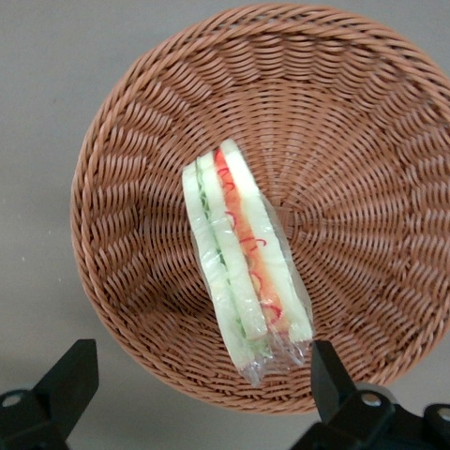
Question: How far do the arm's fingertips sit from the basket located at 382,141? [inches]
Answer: 8.1in

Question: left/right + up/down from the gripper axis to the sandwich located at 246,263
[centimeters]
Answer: 1.9cm to the right, 2.4cm up

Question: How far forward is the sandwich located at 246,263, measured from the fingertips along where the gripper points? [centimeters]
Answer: 5.3cm

